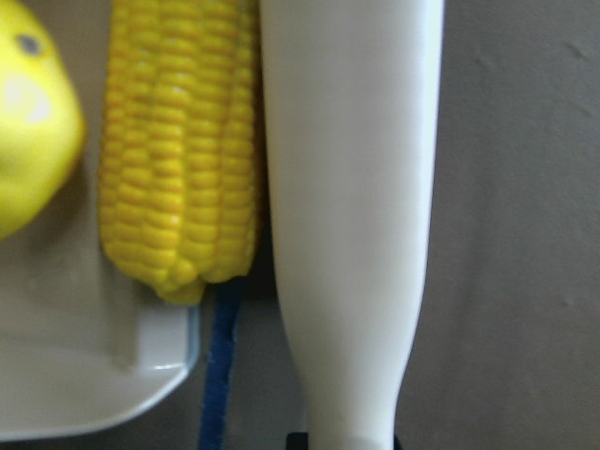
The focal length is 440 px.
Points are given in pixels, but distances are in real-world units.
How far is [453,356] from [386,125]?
0.387ft

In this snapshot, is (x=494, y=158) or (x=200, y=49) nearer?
(x=200, y=49)

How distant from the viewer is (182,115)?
0.121 m

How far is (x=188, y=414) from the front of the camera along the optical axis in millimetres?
185

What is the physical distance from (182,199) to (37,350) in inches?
4.10

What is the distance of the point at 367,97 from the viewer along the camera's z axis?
0.327 feet

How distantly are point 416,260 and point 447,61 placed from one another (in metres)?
0.082

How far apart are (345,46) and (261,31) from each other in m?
0.032

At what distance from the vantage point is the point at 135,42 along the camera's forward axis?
0.395 ft

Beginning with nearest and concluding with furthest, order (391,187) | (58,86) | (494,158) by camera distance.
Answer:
(391,187) → (58,86) → (494,158)

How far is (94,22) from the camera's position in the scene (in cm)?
14.9

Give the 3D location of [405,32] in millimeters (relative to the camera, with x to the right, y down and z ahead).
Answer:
(24, -43, 98)

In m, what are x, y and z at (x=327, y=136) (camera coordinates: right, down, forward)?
(0.006, -0.021, 0.103)

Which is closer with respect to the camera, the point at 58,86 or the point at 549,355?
the point at 58,86

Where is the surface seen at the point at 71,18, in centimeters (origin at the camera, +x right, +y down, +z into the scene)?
(-7.7, -7.0, 14.9)

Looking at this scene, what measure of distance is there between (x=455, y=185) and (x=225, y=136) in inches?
3.50

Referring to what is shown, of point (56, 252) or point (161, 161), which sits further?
point (56, 252)

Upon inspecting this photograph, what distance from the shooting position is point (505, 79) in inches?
6.08

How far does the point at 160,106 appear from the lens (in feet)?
0.394

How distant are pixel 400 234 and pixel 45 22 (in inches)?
5.43

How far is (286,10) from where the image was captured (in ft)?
0.336

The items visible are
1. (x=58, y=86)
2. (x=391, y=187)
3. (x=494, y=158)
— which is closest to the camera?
(x=391, y=187)

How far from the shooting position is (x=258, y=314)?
0.573 feet
